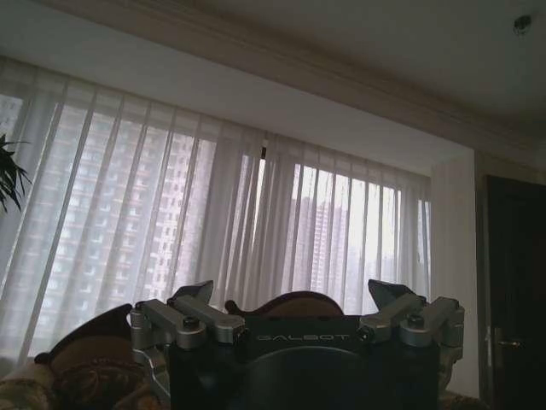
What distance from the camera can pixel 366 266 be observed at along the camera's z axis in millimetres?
2959

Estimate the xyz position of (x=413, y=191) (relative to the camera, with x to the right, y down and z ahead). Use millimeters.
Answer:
(1371, -163, 3319)

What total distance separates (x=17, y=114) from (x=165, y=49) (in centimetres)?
121.5

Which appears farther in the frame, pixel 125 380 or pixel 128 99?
pixel 128 99

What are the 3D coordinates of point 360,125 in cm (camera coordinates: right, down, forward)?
(59.0, -56.5, 231.2)

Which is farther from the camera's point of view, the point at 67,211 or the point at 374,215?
the point at 374,215

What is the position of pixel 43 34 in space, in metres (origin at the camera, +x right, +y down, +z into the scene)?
(-1.237, -0.930, 1.795)

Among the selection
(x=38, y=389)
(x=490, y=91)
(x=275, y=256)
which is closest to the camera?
(x=38, y=389)

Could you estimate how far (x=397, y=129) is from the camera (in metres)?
2.284

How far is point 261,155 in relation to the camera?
2.794 meters

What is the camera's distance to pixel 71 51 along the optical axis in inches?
75.65

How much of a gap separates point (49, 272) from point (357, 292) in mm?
2289

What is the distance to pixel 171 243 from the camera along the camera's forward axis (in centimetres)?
239.8

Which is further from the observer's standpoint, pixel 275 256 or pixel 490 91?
pixel 275 256

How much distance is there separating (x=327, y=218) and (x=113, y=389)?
79.11 inches

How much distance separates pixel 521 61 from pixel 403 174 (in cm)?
152.9

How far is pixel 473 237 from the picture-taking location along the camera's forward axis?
2.283 m

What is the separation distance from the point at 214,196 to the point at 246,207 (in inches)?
10.60

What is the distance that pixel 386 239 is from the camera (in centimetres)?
309.0

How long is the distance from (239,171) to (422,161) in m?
1.507

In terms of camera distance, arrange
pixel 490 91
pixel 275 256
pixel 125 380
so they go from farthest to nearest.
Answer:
pixel 275 256 > pixel 490 91 > pixel 125 380

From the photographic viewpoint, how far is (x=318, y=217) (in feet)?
9.480

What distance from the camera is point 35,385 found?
1265 millimetres
